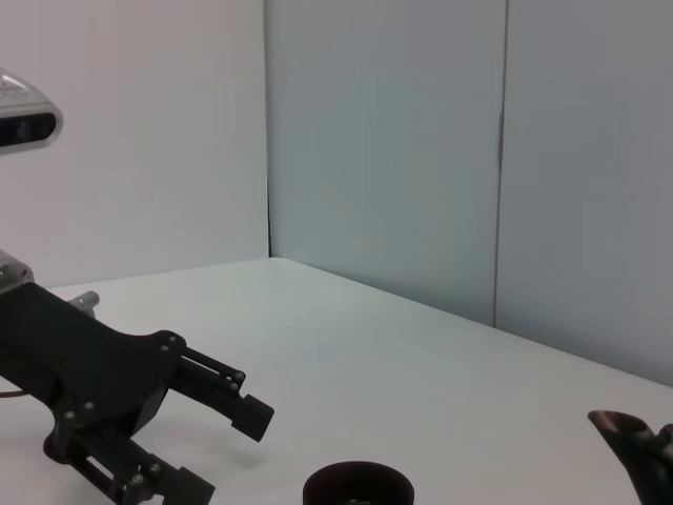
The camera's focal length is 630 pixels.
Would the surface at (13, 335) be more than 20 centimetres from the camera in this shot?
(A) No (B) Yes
B
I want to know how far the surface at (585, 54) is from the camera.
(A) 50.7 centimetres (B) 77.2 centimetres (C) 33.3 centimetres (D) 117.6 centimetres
A
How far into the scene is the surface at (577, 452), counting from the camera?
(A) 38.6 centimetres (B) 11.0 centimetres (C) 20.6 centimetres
A
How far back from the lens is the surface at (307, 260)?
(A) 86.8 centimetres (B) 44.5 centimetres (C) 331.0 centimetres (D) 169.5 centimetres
A
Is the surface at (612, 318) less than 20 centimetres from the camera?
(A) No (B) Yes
A
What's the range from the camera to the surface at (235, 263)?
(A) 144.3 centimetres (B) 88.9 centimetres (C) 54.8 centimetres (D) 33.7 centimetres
B
